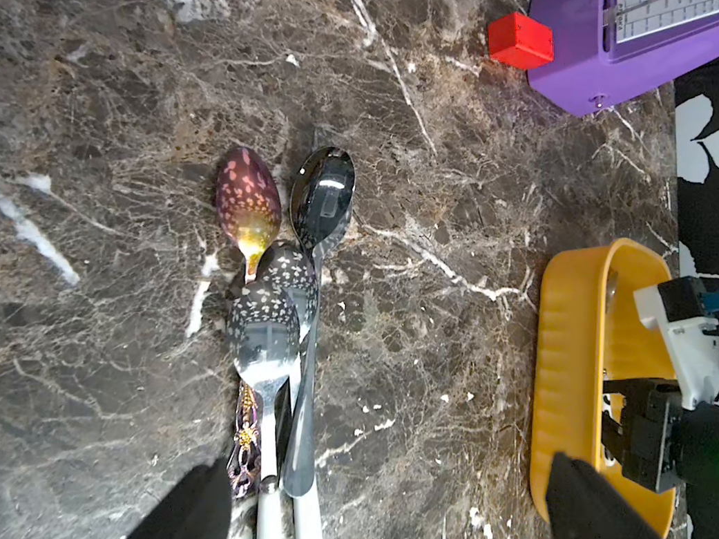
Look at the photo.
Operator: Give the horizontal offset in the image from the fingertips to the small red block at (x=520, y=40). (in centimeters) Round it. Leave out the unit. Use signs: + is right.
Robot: 12
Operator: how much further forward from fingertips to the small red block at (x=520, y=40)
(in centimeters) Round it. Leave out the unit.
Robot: 34
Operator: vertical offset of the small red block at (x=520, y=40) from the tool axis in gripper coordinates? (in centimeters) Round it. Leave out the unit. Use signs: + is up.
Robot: 4
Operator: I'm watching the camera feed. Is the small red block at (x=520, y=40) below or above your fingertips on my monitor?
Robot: above
